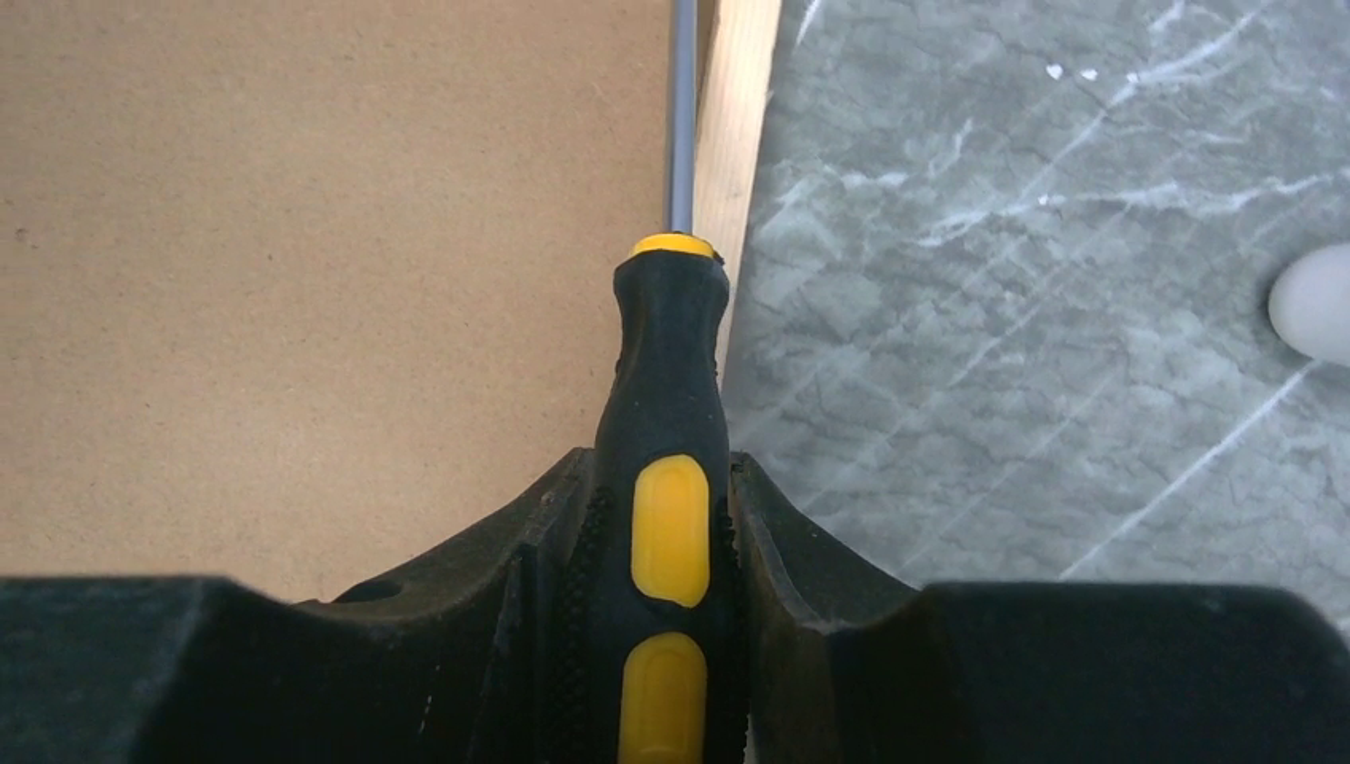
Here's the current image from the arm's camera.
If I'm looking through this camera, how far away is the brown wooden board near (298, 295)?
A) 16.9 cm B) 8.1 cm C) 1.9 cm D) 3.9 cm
A) 16.9 cm

